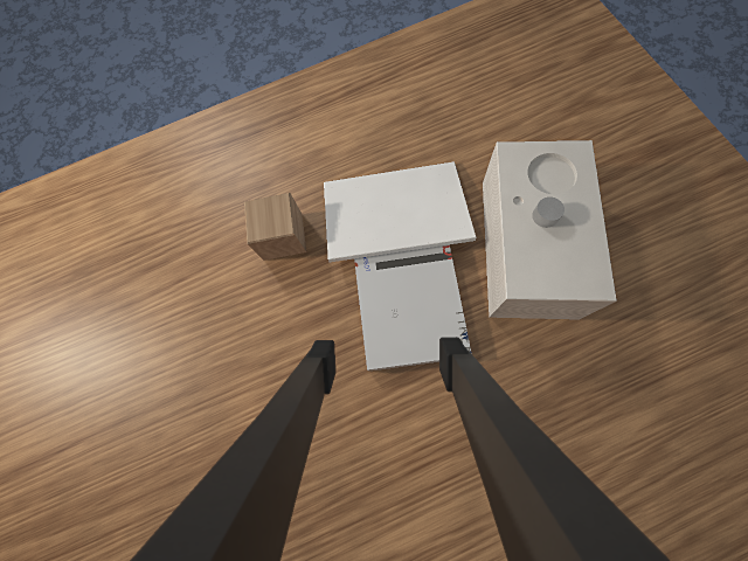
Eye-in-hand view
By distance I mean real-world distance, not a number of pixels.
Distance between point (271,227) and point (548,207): 20.4cm
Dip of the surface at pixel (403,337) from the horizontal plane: 0 deg
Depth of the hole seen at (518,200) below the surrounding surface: 0.3cm
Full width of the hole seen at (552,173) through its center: 3.4cm
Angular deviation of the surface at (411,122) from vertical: 90 deg
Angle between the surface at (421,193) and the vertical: 79 deg
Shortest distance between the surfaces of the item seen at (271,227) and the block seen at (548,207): 15.4cm
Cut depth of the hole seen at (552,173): 0.4cm
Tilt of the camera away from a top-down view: 18 deg
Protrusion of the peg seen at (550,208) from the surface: 1.1cm
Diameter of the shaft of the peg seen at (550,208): 1.8cm
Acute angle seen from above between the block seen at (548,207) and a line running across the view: 88 deg
